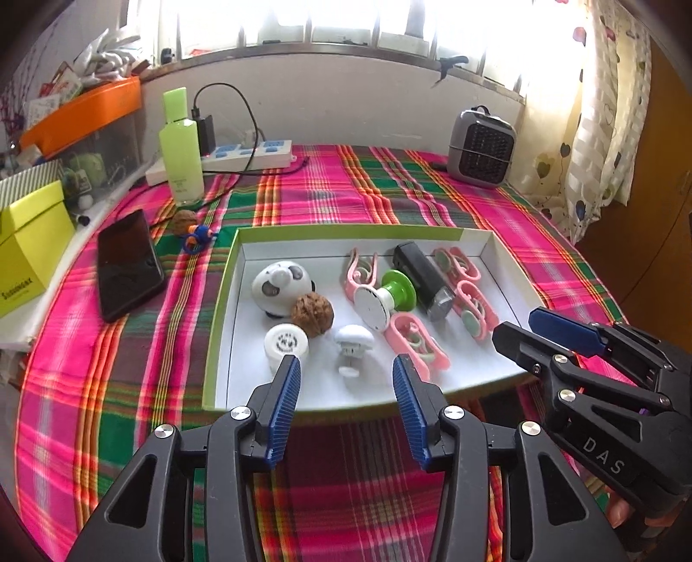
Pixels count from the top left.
The distance from the camera to the spot at (174,150) is 230mm.
Looking through the camera, the spot at (244,145) is about 360mm away.
The spot at (310,155) is at a depth of 412mm.
The depth at the spot at (304,132) is 497mm.
